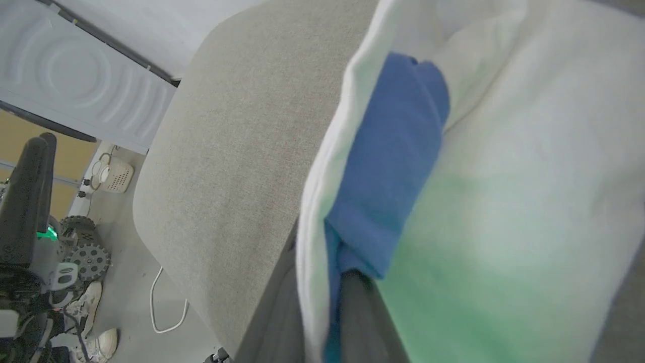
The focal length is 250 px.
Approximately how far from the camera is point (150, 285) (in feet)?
3.61

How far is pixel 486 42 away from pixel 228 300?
30.8 cm

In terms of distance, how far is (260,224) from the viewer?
228mm

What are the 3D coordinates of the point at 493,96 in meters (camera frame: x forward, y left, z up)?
(0.180, -0.127, 0.062)

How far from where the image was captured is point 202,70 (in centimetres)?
44.1

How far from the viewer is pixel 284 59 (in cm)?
29.5

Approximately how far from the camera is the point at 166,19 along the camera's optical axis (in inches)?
31.10

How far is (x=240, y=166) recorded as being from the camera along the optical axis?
0.885 feet

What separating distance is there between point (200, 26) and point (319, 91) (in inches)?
30.58

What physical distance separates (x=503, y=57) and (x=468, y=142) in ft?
0.23

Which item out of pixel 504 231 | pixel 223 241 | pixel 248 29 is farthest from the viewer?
pixel 248 29

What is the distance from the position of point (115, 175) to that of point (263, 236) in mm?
1684

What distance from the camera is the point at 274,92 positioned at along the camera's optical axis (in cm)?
28.0

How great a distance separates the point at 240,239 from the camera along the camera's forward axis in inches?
9.35

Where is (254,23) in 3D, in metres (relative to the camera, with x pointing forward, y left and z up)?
(0.397, 0.107, 0.255)

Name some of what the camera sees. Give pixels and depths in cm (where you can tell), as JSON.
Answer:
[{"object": "white cord", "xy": [151, 307]}, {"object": "blue sleeve", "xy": [388, 171]}, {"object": "shoe", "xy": [103, 345], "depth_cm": 105.0}]

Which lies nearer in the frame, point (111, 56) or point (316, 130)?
point (316, 130)

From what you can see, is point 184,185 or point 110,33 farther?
point 110,33
